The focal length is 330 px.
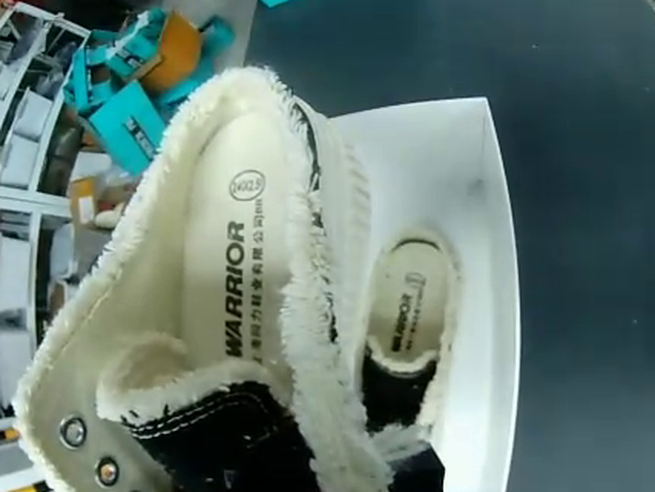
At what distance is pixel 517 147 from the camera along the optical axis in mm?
272

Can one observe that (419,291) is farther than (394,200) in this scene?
No

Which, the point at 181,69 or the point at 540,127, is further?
the point at 181,69

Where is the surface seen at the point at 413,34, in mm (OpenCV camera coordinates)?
(104, -272, 336)

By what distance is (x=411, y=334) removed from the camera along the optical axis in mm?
259

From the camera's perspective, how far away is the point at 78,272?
1329mm

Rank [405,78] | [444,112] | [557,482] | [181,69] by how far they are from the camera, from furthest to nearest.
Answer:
1. [181,69]
2. [405,78]
3. [557,482]
4. [444,112]

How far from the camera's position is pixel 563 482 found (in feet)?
0.632

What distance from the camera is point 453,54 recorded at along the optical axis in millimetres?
312

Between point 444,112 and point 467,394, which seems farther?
point 467,394

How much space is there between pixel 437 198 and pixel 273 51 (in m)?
0.337

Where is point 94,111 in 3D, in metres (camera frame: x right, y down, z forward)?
(-1.061, -0.680, 1.123)

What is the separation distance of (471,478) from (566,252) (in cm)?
23.8

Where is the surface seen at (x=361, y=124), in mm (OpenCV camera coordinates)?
(21, -78, 196)

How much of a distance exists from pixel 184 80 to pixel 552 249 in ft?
5.454

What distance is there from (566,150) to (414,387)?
0.886ft

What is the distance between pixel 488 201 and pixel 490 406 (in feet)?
0.612

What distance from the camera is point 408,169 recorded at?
28.6cm

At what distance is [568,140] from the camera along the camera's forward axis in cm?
24.9

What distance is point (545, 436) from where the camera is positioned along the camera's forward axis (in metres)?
0.216

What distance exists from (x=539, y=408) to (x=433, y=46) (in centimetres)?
40.7

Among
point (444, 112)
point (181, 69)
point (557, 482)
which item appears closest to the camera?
point (444, 112)

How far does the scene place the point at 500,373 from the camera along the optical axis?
24.4 centimetres
